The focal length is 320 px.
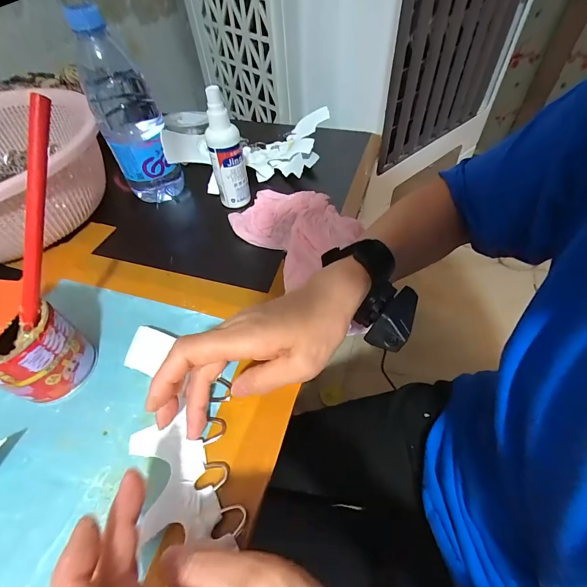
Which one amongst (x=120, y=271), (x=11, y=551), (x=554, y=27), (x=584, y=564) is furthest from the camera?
(x=554, y=27)

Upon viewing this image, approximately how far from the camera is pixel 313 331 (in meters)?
0.217

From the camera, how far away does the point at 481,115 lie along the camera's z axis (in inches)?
35.48

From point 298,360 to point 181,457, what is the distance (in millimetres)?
116

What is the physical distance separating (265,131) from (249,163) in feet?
0.518

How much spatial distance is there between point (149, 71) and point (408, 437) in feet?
3.212

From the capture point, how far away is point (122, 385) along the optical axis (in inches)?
10.77

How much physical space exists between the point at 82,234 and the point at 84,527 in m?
0.366

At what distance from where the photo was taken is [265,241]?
14.50 inches

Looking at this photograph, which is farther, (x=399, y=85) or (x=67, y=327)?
(x=399, y=85)

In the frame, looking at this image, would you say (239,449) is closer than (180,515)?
No

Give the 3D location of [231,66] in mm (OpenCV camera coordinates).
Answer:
(-149, -542, 765)

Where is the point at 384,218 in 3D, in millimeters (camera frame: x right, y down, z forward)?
(93, -77, 329)

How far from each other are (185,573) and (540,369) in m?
0.251

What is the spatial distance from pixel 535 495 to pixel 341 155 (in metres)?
0.500

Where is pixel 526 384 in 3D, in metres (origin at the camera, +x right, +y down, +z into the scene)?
(0.174, 0.068, 0.239)

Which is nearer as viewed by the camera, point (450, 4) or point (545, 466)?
point (545, 466)

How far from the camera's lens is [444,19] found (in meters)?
0.595

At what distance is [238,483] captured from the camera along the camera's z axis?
222mm

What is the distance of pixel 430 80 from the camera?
67.9 centimetres

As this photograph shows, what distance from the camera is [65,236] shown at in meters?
0.415

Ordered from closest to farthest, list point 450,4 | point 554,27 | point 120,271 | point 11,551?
point 11,551 < point 120,271 < point 450,4 < point 554,27

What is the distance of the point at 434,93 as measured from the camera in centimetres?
72.1
